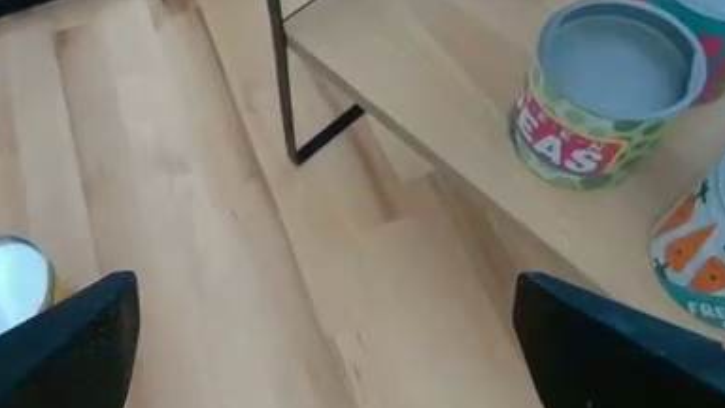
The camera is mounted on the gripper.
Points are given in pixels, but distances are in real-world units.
The vector from pixel <236, 231> to pixel <59, 170> has a length of 6.3 in.
From the viewpoint, pixel <236, 231> is farther than pixel <533, 97> by approximately 6.8 in.
The distance from the camera to pixel <216, 38> is 20.8 in.
Pixel <134, 40> sits 20.8 in from the camera.
The camera's distance to pixel <59, 170> comes out to 18.4 in.
The picture puts pixel <595, 242> at a depth of 11.3 in.
